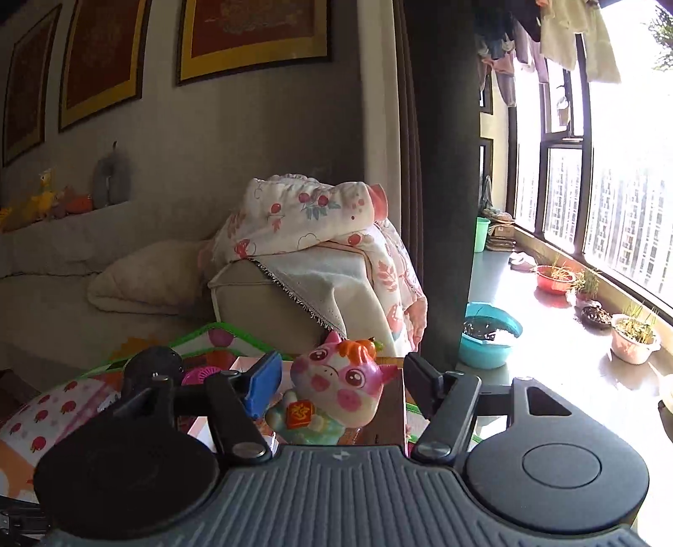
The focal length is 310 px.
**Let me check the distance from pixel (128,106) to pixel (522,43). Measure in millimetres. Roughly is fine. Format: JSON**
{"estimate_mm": 2343}

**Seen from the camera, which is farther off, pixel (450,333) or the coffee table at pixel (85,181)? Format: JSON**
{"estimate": null}

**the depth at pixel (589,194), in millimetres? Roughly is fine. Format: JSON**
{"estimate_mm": 1851}

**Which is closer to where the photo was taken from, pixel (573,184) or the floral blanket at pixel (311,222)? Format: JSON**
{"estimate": "floral blanket at pixel (311,222)"}

